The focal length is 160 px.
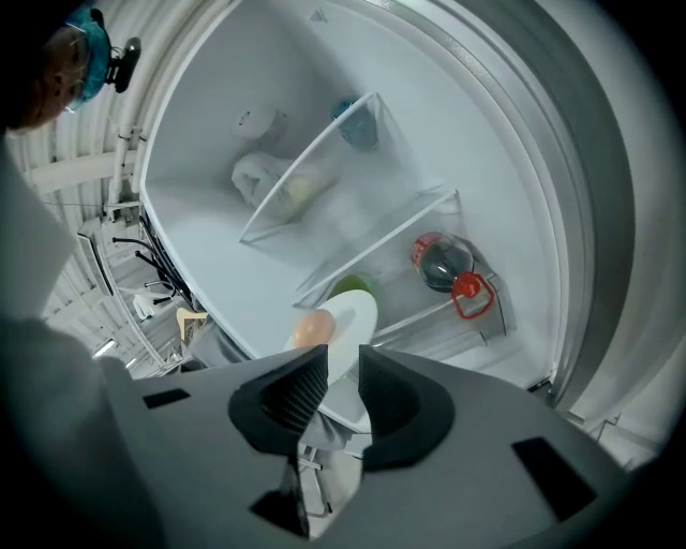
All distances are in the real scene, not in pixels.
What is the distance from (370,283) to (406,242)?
0.185m

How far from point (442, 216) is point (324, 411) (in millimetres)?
542

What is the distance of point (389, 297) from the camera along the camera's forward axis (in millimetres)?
492

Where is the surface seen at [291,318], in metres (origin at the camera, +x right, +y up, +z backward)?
(-0.121, -0.112, -0.360)

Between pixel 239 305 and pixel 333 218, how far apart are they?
0.406 m

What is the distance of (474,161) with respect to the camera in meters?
0.128

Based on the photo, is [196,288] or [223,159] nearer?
[196,288]

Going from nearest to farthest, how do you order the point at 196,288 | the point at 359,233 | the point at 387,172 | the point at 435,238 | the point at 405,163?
the point at 196,288
the point at 435,238
the point at 405,163
the point at 387,172
the point at 359,233

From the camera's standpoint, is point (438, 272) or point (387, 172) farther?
point (387, 172)

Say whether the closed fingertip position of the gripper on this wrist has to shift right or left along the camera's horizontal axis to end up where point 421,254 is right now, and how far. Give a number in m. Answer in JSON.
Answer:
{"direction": "right", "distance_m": 0.162}

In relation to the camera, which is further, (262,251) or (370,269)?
(370,269)

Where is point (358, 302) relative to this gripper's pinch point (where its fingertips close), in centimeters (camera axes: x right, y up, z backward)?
(2.5, 1.5, -8.4)

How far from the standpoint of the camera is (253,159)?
1.096 feet

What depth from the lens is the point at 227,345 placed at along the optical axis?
0.466 metres

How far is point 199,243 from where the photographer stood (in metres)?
0.264

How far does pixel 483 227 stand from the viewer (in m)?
0.200

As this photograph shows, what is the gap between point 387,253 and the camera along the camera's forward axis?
21.69 inches

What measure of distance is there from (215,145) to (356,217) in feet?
1.469

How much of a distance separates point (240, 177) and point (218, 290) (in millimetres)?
286

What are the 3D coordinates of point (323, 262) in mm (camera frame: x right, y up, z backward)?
(-73, 32, -590)

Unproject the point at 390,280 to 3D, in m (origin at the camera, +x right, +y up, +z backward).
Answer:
(0.164, -0.033, -0.545)

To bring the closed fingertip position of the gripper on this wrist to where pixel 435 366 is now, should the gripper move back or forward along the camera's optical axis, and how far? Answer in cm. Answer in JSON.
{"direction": "back", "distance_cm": 3.6}

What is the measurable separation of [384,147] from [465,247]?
0.350 m

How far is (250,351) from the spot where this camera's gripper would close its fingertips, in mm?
240

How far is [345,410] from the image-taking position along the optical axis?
31.9 cm

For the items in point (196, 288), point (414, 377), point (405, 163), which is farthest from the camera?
point (405, 163)

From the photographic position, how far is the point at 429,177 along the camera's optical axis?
0.278 m
